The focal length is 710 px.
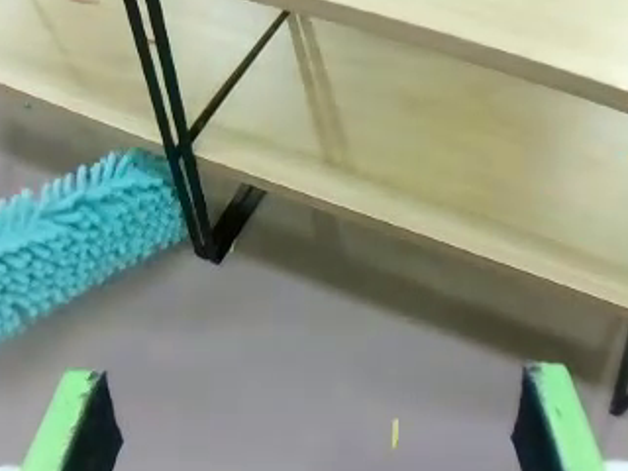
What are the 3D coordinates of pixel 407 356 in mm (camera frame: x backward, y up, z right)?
(-617, -107, 82)

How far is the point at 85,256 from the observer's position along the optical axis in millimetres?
581

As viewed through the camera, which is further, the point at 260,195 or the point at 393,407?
the point at 260,195

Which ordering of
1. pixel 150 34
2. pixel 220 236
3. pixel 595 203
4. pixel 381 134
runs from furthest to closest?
pixel 220 236 > pixel 381 134 > pixel 595 203 > pixel 150 34

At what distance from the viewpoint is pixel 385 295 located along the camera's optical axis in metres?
0.65

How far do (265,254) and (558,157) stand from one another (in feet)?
0.95

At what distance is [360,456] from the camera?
1.871ft

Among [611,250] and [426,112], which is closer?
[611,250]

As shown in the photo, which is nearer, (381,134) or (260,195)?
(381,134)

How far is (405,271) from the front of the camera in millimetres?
663

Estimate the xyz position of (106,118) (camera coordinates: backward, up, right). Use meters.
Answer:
(-0.566, 0.096, -0.172)

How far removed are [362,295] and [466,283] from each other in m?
0.10

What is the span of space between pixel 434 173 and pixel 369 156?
5.1cm

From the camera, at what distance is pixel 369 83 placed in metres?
0.58

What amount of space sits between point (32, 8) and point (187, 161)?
27.3 cm

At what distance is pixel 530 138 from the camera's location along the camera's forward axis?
54.1cm

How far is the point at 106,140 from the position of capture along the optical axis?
0.76 meters

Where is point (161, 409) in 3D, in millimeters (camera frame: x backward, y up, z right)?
(-597, -152, -131)

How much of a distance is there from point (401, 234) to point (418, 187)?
40mm

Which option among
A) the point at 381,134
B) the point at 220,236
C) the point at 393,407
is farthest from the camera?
the point at 220,236

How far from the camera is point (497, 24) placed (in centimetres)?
35.4

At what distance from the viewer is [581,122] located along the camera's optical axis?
0.55 m

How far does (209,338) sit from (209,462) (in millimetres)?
115
